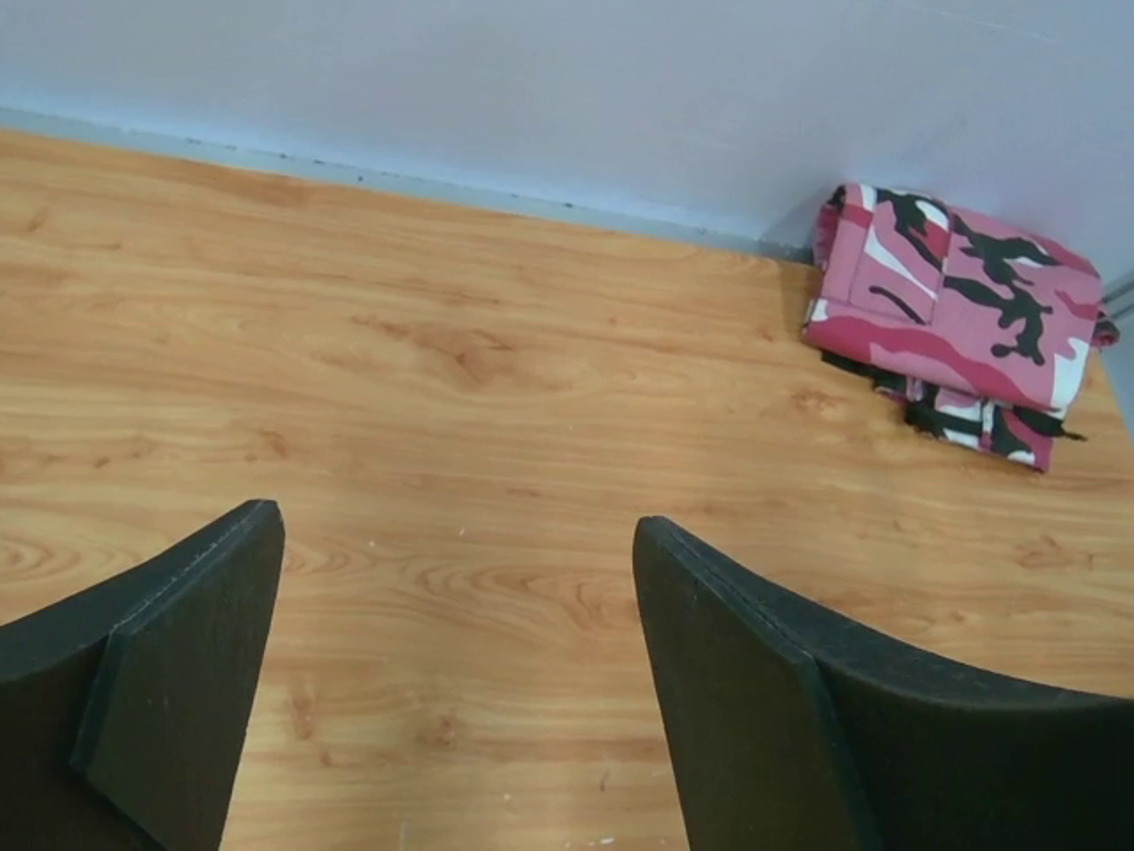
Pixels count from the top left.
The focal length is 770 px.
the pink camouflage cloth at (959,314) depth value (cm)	65.3
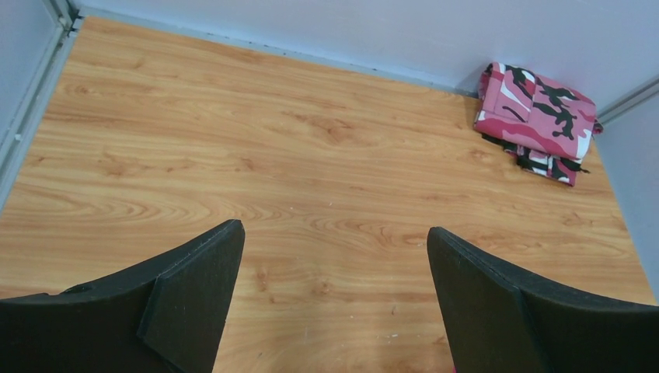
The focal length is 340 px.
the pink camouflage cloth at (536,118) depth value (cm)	67.8
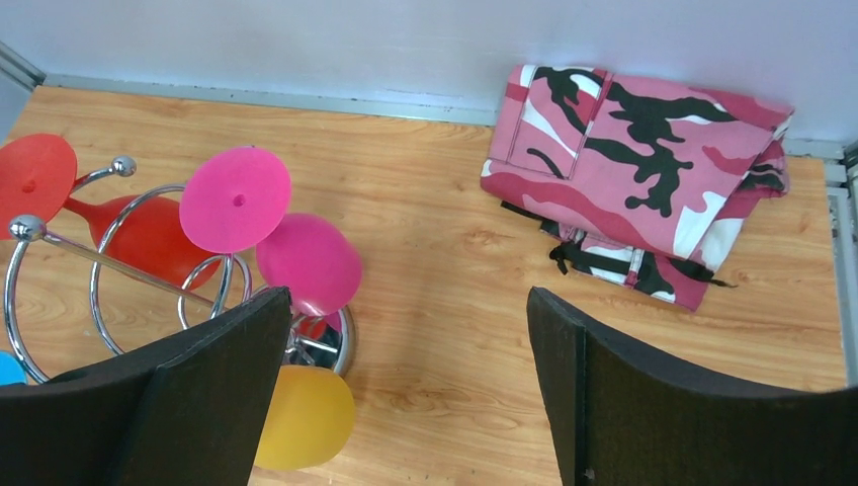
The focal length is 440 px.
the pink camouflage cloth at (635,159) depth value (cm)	42.3
